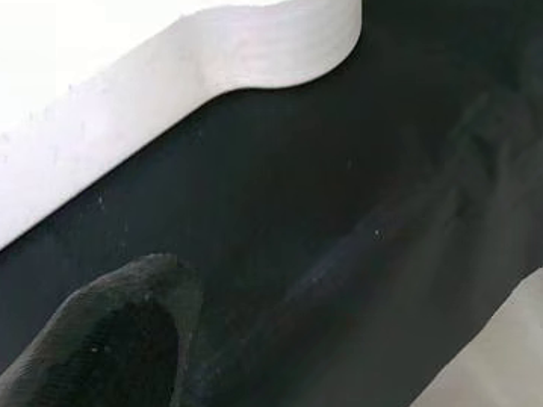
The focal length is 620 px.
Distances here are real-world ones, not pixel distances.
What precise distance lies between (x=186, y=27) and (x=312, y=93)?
0.187 feet

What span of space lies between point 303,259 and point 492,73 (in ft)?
0.361

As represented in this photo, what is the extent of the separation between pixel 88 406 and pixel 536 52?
0.237m

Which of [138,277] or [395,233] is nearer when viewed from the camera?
[138,277]

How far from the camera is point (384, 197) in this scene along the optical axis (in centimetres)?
22.8

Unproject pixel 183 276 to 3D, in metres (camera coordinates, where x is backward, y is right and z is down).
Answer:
(-0.098, -0.013, 0.011)

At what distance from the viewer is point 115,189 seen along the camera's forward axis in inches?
9.42

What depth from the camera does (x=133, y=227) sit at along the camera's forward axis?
23.0 cm

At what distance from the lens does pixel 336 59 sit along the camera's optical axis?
25.2 centimetres

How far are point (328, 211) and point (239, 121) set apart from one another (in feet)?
0.172

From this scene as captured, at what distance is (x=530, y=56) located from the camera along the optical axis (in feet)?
0.809

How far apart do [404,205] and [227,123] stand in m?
0.077

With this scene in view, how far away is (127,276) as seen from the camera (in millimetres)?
91

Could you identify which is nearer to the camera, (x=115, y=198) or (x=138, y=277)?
(x=138, y=277)

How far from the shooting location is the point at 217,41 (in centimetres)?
23.0

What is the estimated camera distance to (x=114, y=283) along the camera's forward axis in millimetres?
87

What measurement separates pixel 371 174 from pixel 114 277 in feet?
0.511

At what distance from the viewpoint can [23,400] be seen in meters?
0.067

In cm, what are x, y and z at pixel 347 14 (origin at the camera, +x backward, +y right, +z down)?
(-23.8, 3.0, -7.4)

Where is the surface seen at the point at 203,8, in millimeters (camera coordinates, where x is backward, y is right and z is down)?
(-215, -23, -67)

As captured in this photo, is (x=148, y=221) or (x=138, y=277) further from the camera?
(x=148, y=221)
